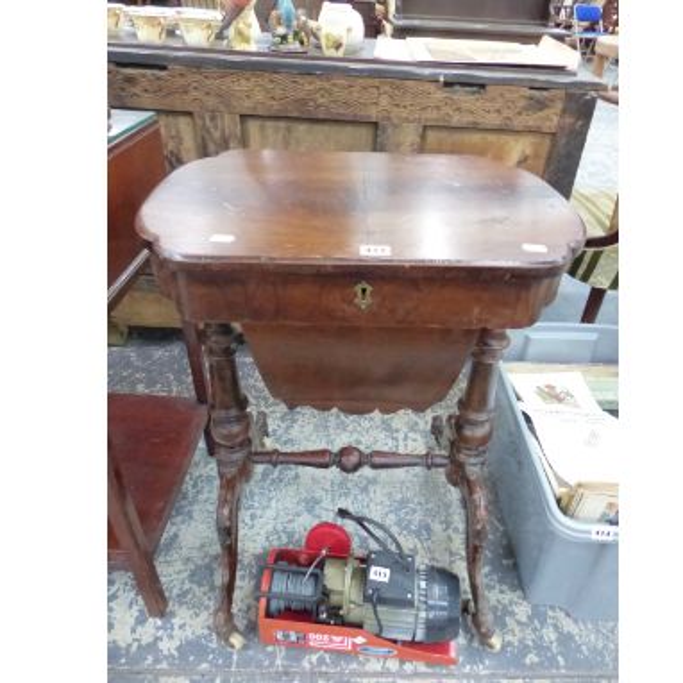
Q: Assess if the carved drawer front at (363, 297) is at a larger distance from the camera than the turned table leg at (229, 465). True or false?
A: false
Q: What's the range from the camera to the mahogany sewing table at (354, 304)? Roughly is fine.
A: 91 cm
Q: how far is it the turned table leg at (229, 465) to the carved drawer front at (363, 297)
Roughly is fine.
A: 43 cm
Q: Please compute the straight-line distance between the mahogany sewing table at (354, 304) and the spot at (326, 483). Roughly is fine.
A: 70 cm
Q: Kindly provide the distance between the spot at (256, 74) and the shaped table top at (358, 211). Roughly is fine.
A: 67 cm
